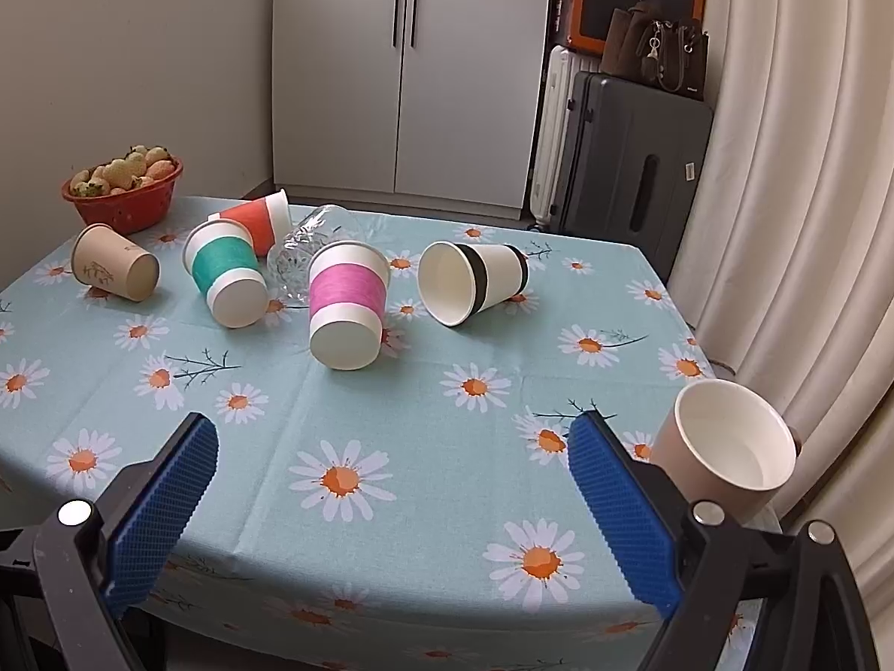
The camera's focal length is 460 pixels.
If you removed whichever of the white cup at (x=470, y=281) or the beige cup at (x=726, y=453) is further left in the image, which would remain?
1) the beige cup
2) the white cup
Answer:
1) the beige cup
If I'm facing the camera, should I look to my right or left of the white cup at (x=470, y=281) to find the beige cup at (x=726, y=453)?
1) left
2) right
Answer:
1) left
